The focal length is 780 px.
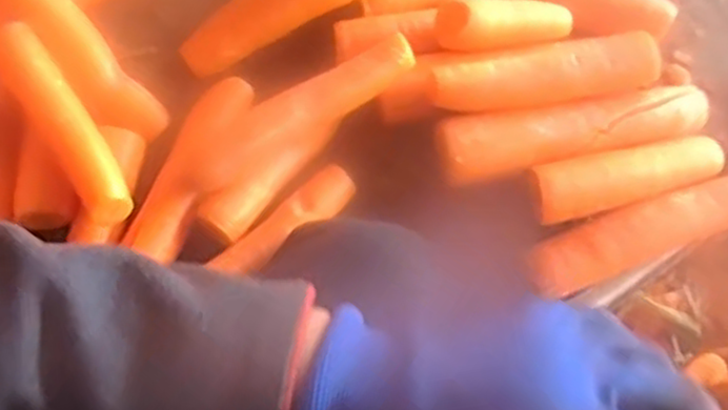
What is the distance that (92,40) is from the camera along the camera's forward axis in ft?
2.003

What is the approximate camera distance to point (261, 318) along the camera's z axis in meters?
0.294

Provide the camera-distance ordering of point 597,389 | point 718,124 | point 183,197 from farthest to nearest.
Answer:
point 718,124 > point 183,197 > point 597,389

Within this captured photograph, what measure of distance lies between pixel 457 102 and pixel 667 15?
20.5 centimetres

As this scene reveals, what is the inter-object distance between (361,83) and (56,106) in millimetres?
225

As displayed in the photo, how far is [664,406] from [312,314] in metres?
0.129

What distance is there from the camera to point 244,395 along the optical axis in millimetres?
278

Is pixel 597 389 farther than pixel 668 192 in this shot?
No

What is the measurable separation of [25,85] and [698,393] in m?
0.502

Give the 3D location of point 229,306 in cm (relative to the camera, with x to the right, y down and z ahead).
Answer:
(-5.1, 3.8, 29.7)

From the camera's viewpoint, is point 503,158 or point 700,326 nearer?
point 503,158

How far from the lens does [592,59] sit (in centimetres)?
59.1

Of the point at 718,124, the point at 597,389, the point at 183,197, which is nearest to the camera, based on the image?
the point at 597,389

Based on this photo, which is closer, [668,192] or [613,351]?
[613,351]

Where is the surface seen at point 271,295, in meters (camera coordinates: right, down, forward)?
(-0.036, 0.035, 0.305)

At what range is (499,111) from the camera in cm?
58.9

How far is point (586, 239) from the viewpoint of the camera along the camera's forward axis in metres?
0.587

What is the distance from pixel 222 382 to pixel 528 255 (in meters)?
0.355

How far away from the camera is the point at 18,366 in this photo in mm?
282

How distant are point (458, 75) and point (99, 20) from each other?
1.043 ft

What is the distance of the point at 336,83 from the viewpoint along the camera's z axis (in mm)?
579

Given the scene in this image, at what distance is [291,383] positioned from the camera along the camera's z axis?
0.910ft

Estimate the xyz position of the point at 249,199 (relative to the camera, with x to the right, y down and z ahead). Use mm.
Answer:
(-86, -4, 587)
